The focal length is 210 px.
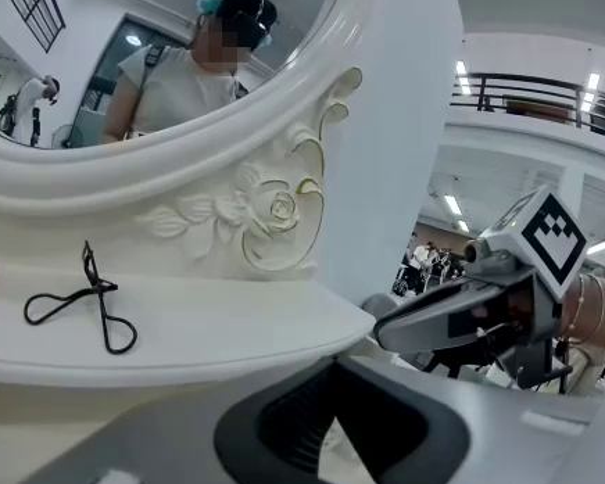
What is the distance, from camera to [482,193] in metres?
2.949

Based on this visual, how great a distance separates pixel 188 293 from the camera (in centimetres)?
19.4

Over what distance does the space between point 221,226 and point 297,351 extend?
0.150 m

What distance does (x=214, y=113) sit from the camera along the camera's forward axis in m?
0.176

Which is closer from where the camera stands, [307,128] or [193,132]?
[193,132]

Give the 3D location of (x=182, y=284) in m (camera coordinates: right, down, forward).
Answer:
(-0.125, 0.043, 0.205)

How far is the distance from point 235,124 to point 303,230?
0.159 meters

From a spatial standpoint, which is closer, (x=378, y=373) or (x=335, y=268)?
(x=378, y=373)

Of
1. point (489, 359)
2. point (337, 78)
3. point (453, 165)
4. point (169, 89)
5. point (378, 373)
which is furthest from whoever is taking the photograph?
point (453, 165)

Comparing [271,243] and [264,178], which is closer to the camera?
[264,178]

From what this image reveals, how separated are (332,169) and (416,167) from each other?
380mm

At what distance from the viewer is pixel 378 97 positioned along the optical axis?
1.118ft

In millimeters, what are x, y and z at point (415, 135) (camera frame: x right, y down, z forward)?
(297, -299, 488)

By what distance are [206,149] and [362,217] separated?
33.1 cm

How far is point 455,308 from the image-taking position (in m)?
0.125

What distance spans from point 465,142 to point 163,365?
3.361 meters

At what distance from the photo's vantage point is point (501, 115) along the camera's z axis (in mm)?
1715

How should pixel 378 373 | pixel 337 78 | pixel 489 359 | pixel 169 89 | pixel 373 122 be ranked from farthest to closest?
pixel 373 122
pixel 337 78
pixel 169 89
pixel 489 359
pixel 378 373

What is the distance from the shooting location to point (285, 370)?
15.4 cm

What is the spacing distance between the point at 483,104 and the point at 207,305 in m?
3.819

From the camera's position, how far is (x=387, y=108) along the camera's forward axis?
1.214ft

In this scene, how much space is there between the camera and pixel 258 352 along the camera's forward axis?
144 mm

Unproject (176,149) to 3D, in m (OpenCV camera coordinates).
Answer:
(-0.109, -0.080, 0.165)
